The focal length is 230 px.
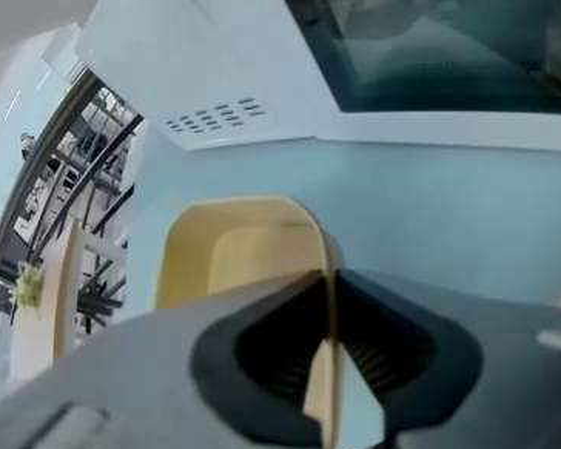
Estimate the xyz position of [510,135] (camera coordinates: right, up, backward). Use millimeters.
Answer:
(195, 64, -131)

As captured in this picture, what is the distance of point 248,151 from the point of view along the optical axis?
12.94 inches

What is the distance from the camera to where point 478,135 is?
149 millimetres

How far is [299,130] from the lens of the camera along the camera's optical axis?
0.832 ft

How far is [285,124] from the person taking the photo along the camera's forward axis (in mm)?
253

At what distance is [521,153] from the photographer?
0.138 m

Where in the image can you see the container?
(224, 253)

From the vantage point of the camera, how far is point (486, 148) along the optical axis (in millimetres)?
158

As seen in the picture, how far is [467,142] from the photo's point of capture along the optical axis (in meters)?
0.162

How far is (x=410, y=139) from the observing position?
0.194 metres
